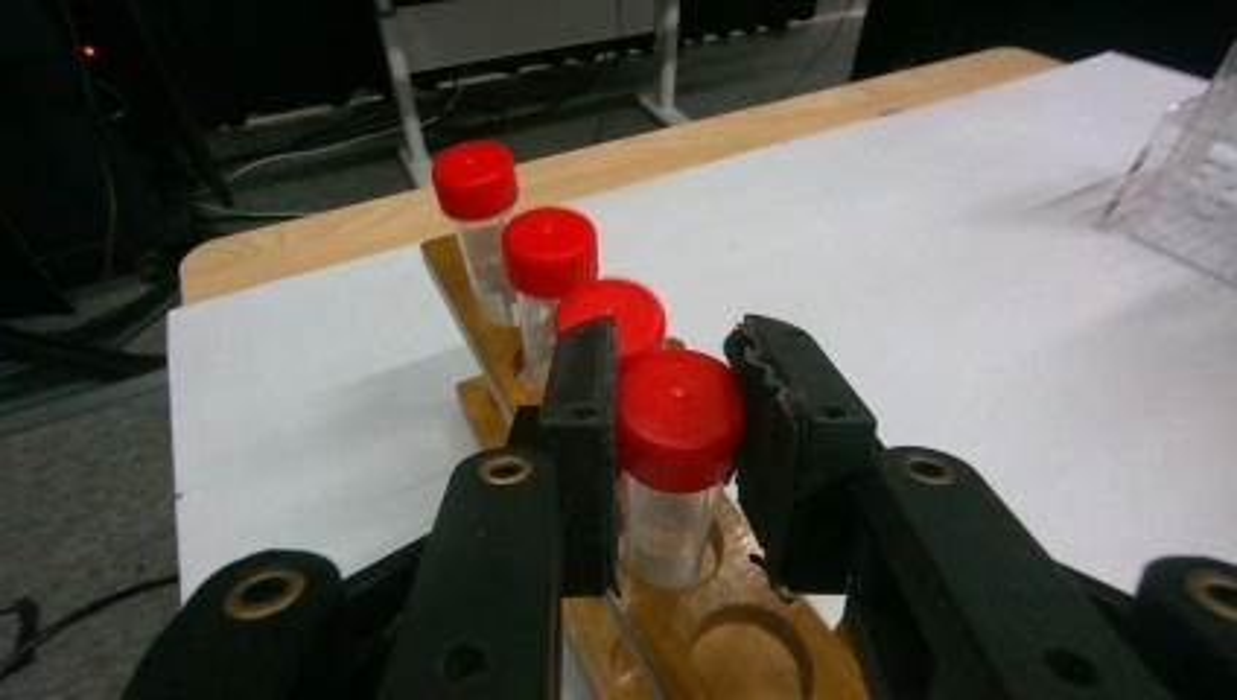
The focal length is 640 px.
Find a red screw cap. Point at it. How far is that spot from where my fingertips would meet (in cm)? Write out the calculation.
Where the fingertips would meet: pixel (672, 392), depth: about 11.4 cm
Red screw cap: pixel (547, 234), depth: about 13.8 cm
Forward = object depth - fingertip depth = 13.8 - 11.4 = 2.4 cm
Right of the fingertips: about -2.5 cm
Down from the fingertips: about -3.3 cm
Straight-line distance = sqrt(forward^2 + right^2 + down^2) = sqrt(2.4^2 + (-2.5)^2 + (-3.3)^2) = 4.8 cm
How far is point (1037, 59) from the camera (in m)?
0.640
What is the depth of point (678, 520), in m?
0.096
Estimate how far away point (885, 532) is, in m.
0.067
